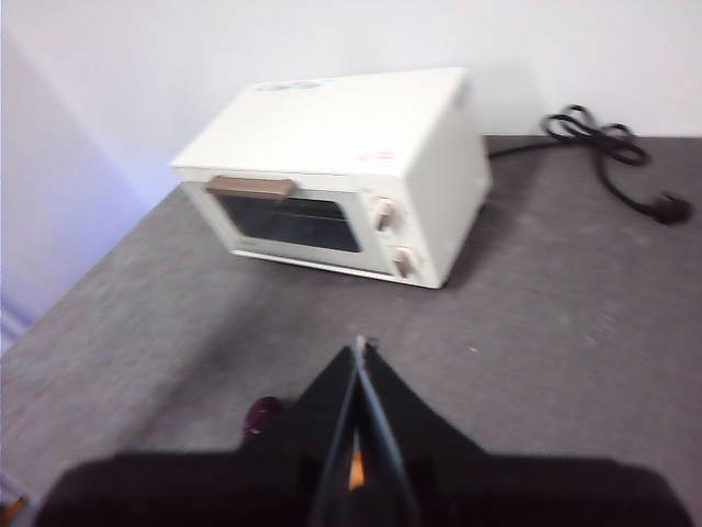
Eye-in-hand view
Could you check which is nearer to the camera, the oven at 341,182 or the spot at 348,248?
The oven at 341,182
How far is the spot at 451,374 from where the picture was taken, in cm? Write numbers in words.
Fifty-four centimetres
Distance from camera: which is greater, the spot at 114,302 or the spot at 595,175?
The spot at 114,302
